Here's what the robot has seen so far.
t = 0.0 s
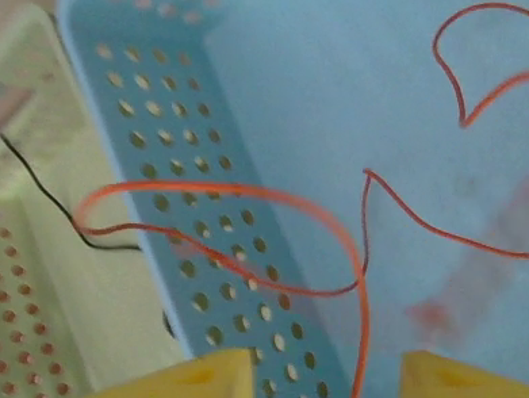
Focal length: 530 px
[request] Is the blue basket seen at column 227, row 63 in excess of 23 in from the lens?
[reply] no
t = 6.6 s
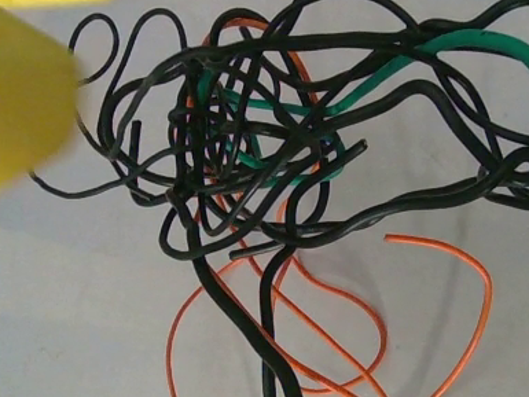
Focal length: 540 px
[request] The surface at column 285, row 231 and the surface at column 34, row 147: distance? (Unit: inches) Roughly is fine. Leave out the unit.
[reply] 3
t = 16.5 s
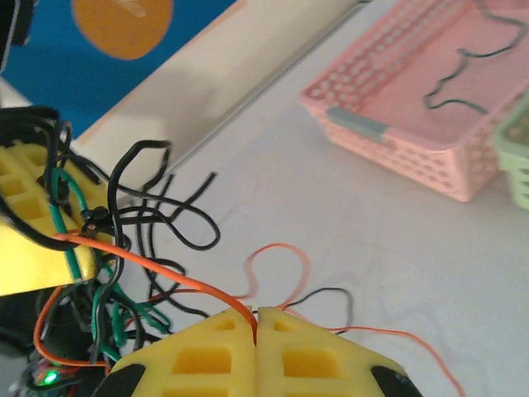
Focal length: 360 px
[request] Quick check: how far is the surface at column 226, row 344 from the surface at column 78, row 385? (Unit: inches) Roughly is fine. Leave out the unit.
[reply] 17
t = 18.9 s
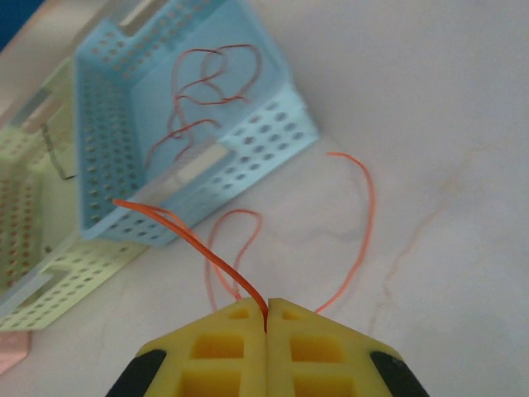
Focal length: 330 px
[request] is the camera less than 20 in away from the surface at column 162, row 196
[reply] yes
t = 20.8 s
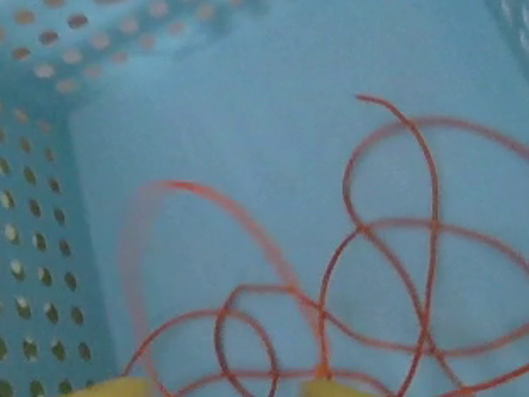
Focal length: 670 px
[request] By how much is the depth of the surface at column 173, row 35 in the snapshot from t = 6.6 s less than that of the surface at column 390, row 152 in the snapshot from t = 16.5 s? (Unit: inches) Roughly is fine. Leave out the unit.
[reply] 2
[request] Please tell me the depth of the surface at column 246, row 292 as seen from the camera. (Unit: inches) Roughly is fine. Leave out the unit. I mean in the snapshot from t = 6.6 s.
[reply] 8
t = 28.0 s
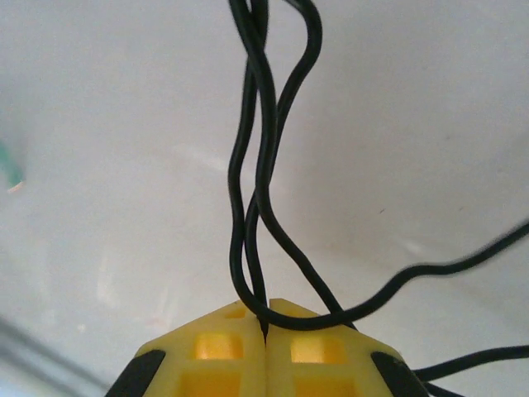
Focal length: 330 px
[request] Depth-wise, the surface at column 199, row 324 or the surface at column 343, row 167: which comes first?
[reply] surface at column 199, row 324
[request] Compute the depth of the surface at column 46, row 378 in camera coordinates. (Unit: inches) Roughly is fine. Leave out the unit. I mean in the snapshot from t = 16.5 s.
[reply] 17
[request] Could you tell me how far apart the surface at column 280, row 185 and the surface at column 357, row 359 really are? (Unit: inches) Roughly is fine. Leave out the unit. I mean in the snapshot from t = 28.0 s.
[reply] 2
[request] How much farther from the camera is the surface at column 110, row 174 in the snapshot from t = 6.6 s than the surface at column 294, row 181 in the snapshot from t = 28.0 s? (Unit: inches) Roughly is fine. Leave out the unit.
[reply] 8
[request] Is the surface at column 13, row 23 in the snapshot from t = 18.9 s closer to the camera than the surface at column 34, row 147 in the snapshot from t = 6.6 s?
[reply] no
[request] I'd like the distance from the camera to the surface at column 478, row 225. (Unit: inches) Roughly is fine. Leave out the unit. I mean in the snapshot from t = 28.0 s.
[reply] 4
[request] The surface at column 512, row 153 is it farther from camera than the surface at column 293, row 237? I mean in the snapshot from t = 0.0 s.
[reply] no
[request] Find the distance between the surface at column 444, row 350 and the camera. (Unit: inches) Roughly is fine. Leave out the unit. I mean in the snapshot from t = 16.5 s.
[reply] 10
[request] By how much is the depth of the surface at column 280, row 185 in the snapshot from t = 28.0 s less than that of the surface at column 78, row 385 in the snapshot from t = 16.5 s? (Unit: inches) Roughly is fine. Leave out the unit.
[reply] 12
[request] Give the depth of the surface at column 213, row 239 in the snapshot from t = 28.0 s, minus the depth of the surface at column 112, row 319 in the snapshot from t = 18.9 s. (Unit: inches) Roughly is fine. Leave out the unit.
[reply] -8
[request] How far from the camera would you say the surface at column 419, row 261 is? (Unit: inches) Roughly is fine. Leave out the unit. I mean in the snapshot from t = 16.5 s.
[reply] 12
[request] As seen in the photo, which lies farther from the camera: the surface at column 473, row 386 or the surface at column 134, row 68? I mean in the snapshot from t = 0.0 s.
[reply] surface at column 134, row 68
